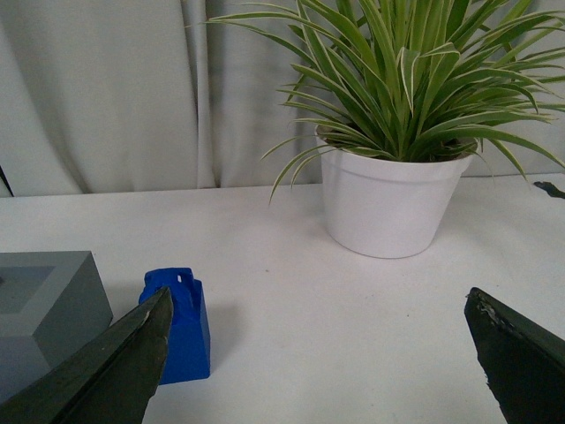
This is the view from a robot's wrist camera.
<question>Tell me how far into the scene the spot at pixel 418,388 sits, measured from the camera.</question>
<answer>approximately 28.2 cm</answer>
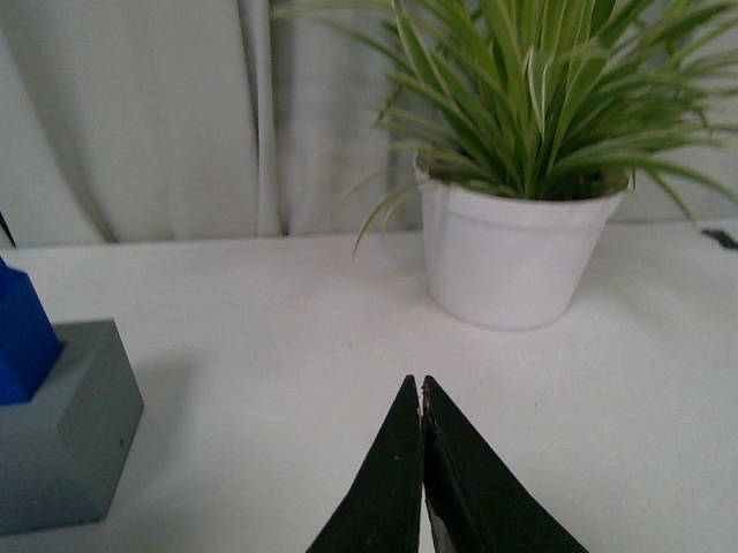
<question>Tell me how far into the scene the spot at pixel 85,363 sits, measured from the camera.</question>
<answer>approximately 26.5 cm</answer>
